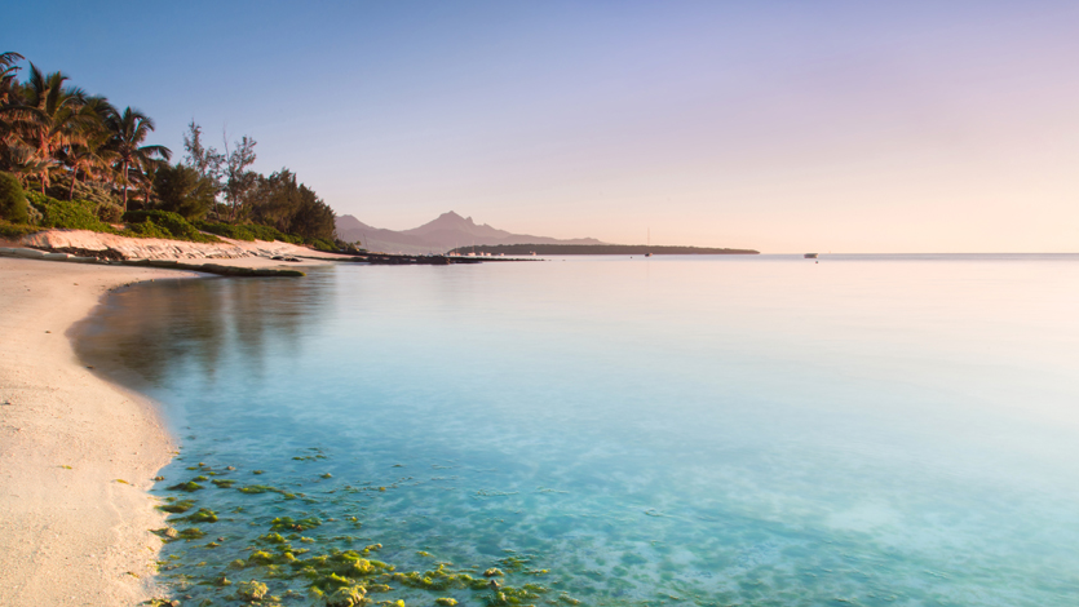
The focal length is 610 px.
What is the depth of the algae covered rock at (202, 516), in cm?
465.6
